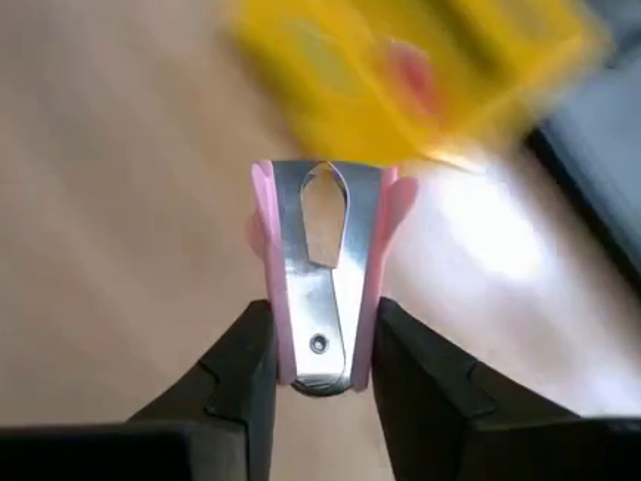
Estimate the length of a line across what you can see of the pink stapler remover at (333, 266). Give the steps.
True size: about 4.8 cm
Opposite edges: (333, 163), (333, 394)
Size in the image = 394 - 163 = 231 px
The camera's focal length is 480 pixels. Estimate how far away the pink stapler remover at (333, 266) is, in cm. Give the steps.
Depth = focal length * true size / size in the image = 480 * 4.8 / 231 = 10.0 cm
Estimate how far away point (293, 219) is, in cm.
10.0
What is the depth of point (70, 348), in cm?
13.1
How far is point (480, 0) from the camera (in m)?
0.249
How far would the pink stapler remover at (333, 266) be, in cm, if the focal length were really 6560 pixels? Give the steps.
Depth = focal length * true size / size in the image = 6560 * 4.8 / 231 = 136.3 cm
